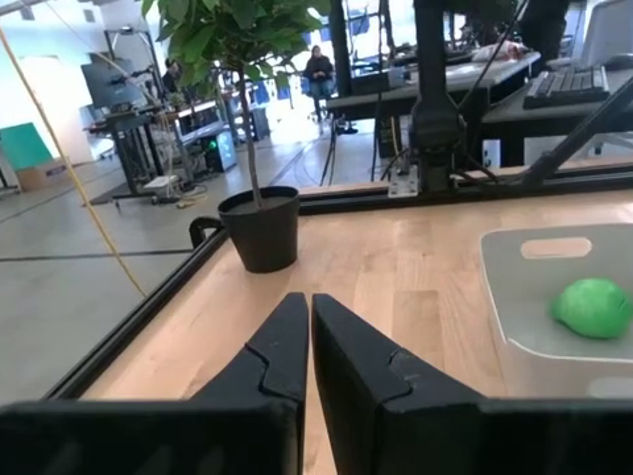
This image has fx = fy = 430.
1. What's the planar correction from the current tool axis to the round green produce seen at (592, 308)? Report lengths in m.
right: 0.255 m and down: 0.116 m
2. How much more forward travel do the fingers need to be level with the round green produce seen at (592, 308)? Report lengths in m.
approximately 0.215 m
